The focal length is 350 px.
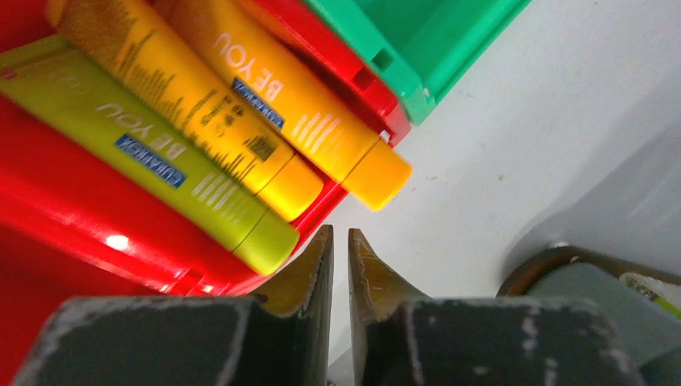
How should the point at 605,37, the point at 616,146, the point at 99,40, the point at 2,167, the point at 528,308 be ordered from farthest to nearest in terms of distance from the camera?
the point at 616,146 → the point at 605,37 → the point at 99,40 → the point at 2,167 → the point at 528,308

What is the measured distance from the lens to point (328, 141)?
0.498ft

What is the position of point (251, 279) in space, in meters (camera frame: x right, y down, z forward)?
(-0.044, 0.041, 0.165)

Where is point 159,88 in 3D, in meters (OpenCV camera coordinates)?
(-0.079, -0.045, 0.148)

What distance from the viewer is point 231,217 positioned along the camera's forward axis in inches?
6.20

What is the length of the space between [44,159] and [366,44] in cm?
12.6

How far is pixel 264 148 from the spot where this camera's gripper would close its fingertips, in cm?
5.3

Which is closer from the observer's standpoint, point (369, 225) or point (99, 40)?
point (99, 40)

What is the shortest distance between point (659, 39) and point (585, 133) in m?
0.075

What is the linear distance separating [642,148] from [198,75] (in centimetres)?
34.0

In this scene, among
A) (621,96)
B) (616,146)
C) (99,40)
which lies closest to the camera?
(99,40)

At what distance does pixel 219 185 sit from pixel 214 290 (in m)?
0.047

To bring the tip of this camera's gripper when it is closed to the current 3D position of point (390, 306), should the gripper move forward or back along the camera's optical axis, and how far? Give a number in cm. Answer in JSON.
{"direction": "back", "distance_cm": 8.0}

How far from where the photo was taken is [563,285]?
26.4 centimetres

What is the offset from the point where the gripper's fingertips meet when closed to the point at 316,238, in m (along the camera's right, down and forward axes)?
(-0.008, -0.003, -0.023)

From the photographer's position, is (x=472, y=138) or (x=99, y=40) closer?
(x=99, y=40)

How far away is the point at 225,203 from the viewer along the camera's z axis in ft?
0.514

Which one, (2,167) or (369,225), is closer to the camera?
(2,167)

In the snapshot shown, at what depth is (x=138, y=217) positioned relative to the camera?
5.58 inches

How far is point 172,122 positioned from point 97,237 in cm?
5.7

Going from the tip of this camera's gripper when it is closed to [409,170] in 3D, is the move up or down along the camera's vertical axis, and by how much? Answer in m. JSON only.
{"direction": "up", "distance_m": 0.030}

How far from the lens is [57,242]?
128mm

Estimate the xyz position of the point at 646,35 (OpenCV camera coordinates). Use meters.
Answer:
(0.211, -0.109, 0.238)

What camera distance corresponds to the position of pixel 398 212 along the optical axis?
25.8 centimetres

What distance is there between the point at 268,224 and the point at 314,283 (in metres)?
0.084

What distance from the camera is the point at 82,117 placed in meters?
0.140

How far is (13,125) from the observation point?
127 mm
